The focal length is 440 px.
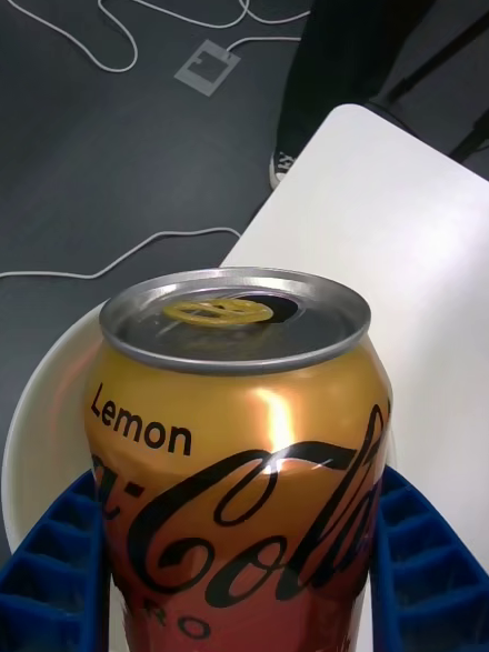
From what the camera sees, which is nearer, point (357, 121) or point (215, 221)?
point (357, 121)

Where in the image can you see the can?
(239, 448)

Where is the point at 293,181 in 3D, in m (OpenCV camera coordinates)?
(0.067, -0.196, 0.591)

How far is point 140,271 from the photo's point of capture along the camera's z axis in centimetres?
135.4

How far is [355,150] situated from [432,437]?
404mm

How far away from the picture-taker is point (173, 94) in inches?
63.18

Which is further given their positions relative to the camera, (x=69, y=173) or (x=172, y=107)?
(x=172, y=107)

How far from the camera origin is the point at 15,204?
1.362 m

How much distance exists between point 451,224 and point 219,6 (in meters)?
1.716

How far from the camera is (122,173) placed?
4.785 feet

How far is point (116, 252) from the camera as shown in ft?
4.466

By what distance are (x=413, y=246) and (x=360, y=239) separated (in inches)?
2.95

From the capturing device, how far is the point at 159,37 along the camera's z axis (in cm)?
168.8

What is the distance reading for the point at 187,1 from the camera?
1767 mm

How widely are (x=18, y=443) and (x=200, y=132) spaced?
1547 mm

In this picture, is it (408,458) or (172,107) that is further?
(172,107)

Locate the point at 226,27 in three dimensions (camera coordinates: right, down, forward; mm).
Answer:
(-74, -1210, 1753)

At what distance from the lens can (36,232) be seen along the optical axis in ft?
4.404
